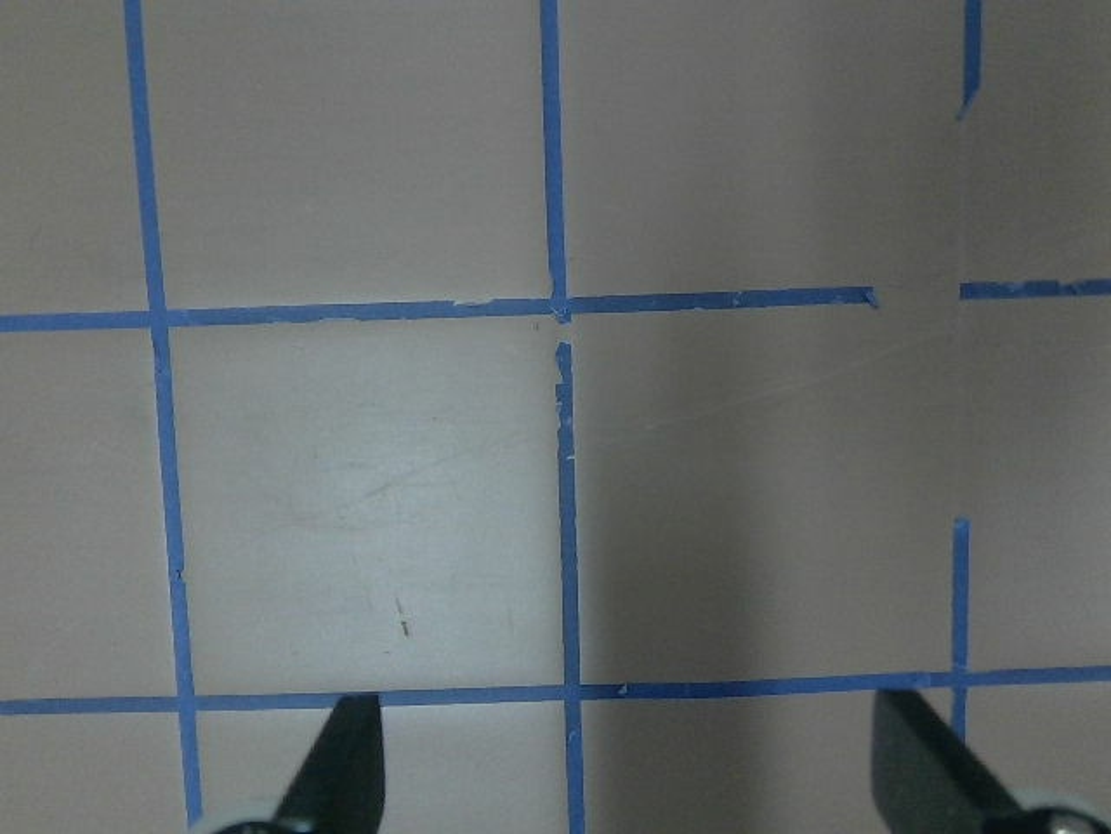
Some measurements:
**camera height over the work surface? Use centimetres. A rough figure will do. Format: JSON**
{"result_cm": 48}

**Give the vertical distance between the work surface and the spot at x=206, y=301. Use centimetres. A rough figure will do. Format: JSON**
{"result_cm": 0}

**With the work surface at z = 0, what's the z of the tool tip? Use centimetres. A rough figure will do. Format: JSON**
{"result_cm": 32}

